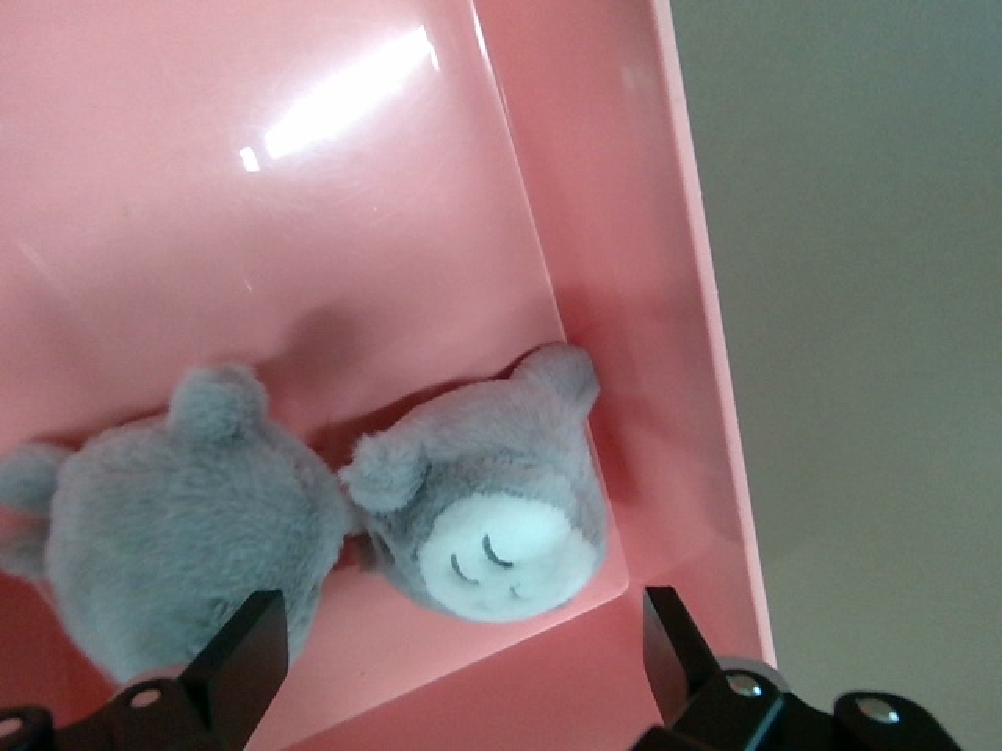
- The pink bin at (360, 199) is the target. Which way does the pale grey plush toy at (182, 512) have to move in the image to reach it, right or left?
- right
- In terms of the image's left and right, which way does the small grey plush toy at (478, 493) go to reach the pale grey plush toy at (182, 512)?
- left
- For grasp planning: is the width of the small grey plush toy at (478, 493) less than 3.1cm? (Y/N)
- N
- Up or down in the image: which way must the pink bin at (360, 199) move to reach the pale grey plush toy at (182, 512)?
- down
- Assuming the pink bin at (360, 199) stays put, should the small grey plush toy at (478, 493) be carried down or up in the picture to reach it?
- up
